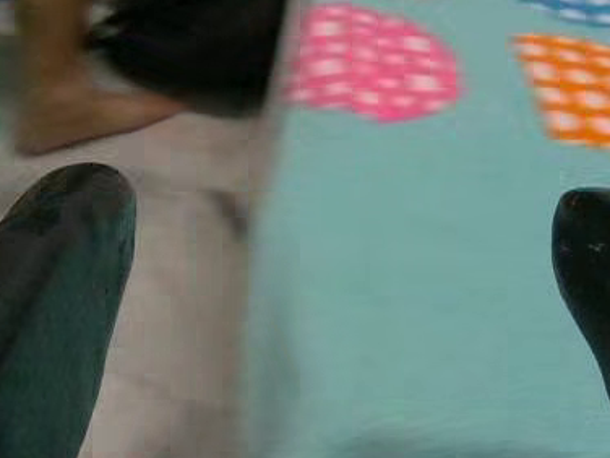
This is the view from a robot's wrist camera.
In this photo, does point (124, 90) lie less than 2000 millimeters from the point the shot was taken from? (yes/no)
Yes
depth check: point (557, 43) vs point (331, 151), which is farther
point (557, 43)
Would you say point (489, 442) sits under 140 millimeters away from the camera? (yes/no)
No
